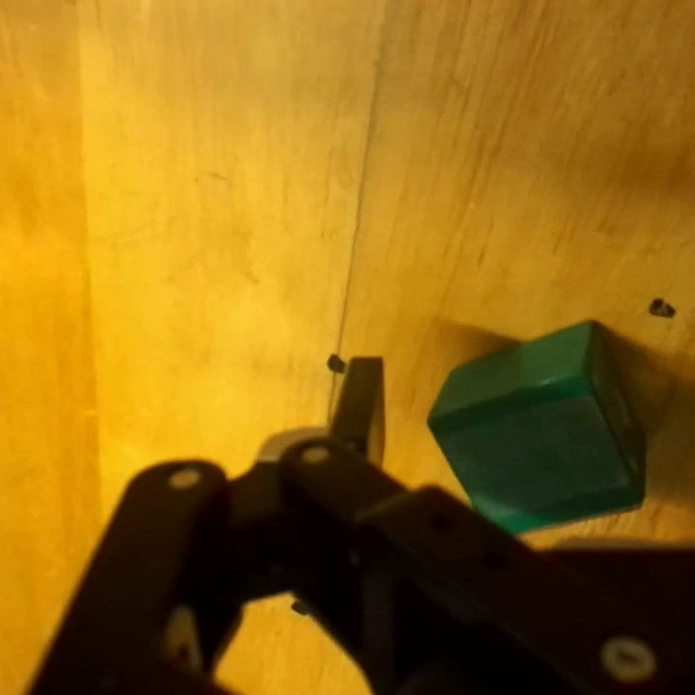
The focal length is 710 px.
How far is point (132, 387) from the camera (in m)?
0.225
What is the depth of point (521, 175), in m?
0.164
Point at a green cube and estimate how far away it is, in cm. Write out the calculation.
Pixel: (537, 428)
Edge pixels: (452, 468), (629, 407)
Size in pixels = sqrt((629 - 452)^2 + (468 - 407)^2) = 187 px
Actual size ≈ 4.4 cm
Distance from the camera = focal length * actual size / size in pixels = 710 * 4.4 / 187 = 16.7 cm
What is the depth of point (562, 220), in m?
0.166
